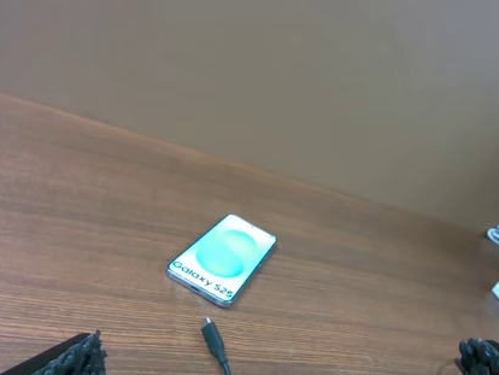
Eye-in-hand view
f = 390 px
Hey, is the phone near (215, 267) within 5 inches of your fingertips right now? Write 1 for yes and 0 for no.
0
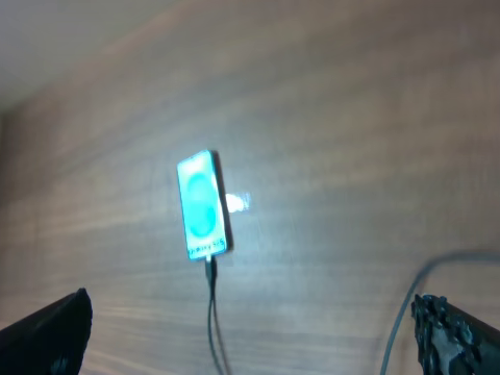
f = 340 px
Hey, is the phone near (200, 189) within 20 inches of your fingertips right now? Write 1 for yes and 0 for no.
1
